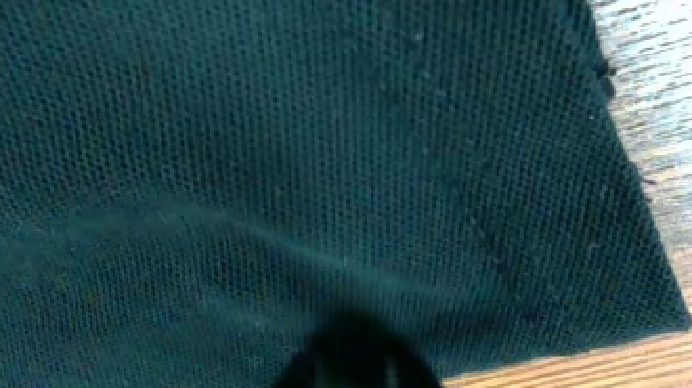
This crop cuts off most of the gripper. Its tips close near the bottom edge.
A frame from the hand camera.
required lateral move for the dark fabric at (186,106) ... left
